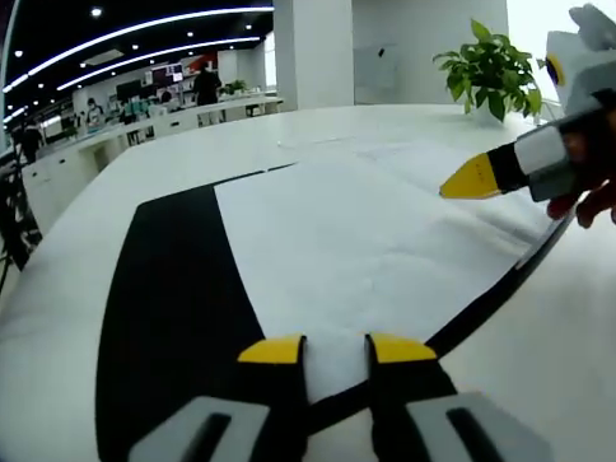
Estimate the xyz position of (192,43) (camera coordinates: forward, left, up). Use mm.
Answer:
(4866, 2942, 4396)

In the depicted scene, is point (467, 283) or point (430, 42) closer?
point (467, 283)

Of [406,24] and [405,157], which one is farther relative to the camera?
[406,24]

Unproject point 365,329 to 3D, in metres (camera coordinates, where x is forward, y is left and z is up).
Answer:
(0.127, -0.028, -0.050)

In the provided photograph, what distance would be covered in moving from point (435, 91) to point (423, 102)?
224 millimetres

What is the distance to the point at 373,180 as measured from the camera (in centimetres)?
27.7

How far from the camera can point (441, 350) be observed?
11.1cm

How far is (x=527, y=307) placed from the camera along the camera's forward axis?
4.61 inches

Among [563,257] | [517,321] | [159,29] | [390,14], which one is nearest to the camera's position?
[517,321]

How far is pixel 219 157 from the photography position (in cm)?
46.6

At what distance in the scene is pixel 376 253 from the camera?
176mm

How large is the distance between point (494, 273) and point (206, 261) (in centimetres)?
20.1

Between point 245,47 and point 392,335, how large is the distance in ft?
24.17

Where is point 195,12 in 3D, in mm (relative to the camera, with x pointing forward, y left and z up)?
(3271, 2174, 3813)

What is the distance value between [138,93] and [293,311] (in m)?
5.93

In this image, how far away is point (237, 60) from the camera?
5669 mm

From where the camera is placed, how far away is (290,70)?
2.49m

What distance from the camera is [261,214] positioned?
246 millimetres

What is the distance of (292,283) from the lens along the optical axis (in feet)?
0.54

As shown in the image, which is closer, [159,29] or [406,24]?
[406,24]

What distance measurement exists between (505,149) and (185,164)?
48.6cm

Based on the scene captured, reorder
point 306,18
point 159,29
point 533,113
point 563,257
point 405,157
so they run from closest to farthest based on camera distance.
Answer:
1. point 563,257
2. point 405,157
3. point 533,113
4. point 306,18
5. point 159,29

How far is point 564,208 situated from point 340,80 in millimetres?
3051
